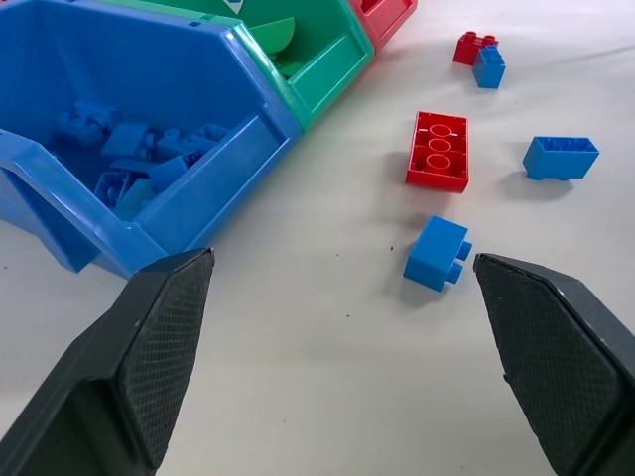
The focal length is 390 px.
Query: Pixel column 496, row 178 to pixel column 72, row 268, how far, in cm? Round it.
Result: 23cm.
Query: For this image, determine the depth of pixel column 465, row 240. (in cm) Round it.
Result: 19cm.
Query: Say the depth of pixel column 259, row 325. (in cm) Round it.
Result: 17cm.
